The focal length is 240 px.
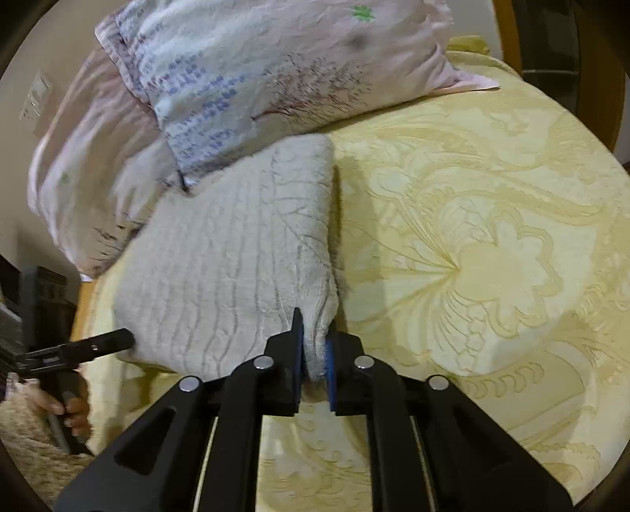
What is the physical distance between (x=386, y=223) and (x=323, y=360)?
109mm

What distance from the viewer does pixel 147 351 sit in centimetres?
15.0

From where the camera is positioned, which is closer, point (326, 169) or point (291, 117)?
point (326, 169)

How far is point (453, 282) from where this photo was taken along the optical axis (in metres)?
0.126

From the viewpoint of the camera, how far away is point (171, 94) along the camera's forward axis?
203 mm

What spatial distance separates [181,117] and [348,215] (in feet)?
0.794

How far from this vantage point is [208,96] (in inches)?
8.20

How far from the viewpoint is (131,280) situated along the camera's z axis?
20.2 cm

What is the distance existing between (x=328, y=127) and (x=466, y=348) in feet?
0.883

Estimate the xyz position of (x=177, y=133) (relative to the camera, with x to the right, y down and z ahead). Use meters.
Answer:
(-0.176, -0.159, 0.244)

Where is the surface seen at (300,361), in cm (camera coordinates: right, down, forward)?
(-0.5, 3.9, 8.4)

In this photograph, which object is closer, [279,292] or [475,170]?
[279,292]

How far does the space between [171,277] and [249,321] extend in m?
0.098

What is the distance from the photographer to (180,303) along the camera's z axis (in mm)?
159

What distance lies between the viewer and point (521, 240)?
11.4cm

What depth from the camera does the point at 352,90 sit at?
0.691 ft

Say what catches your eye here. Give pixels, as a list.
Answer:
- fuzzy rug (28,445)

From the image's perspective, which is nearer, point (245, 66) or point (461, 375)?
point (461, 375)
